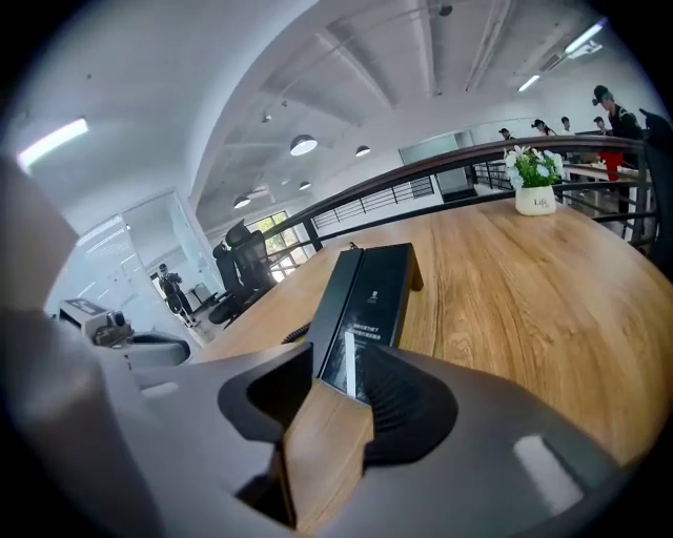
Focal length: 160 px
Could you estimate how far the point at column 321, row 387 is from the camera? The depth is 7.2 in.
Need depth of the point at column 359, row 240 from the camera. Approximately 29.3 in.
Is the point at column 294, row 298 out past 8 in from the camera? Yes
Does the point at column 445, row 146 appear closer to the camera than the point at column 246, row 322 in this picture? No
